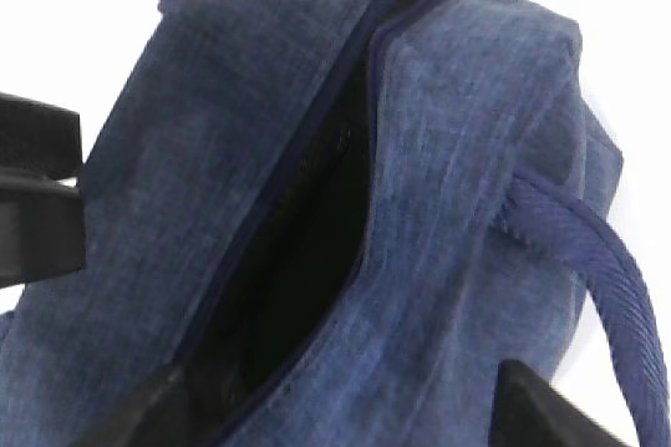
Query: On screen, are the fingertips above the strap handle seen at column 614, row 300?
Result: No.
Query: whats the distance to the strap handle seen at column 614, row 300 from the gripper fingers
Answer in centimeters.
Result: Around 7.1 centimetres.
